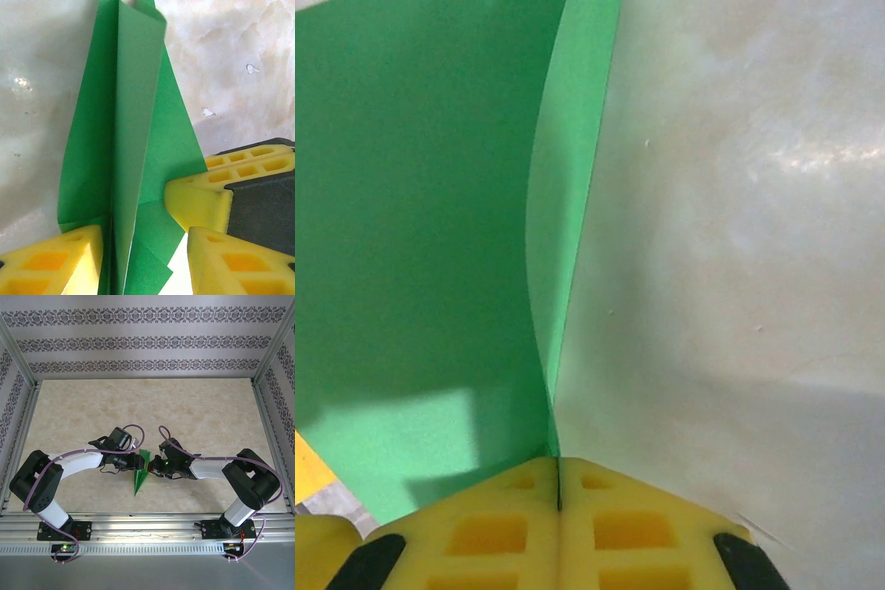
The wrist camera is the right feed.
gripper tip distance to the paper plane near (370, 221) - 6 centimeters
